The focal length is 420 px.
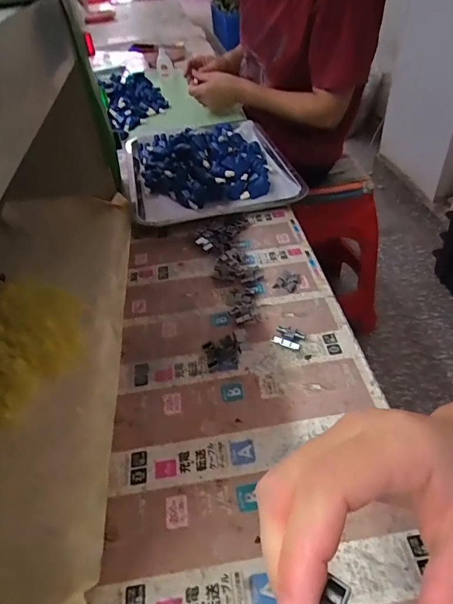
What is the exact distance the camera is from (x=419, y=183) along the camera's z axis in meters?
1.450

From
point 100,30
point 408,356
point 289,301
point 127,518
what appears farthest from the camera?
point 100,30

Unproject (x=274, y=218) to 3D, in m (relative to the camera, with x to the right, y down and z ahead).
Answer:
(0.067, -0.117, 0.589)

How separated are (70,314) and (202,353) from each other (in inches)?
6.24

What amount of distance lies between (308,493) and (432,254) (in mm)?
1411

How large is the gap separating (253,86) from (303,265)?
0.500 meters

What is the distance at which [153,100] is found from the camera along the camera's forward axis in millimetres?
976

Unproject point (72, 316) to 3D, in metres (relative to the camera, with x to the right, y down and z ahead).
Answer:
(-0.170, 0.016, 0.460)

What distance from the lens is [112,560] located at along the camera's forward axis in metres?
0.287

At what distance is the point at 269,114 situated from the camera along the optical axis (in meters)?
0.852

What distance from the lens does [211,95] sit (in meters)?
0.855

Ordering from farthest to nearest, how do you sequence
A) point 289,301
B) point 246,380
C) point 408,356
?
point 408,356
point 289,301
point 246,380

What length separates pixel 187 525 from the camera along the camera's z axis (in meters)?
0.300

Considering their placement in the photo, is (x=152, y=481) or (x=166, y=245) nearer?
(x=152, y=481)

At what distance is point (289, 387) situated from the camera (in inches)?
15.00

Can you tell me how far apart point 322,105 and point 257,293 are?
0.477 metres

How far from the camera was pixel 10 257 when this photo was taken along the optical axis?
614 mm

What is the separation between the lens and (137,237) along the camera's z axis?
58.5 cm

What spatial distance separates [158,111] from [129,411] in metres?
0.800

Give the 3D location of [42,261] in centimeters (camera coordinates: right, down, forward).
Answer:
(-27.1, -5.9, 61.6)

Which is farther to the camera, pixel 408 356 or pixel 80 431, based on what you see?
pixel 408 356

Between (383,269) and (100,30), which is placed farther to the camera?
(100,30)

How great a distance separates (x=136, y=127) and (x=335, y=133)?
16.64 inches
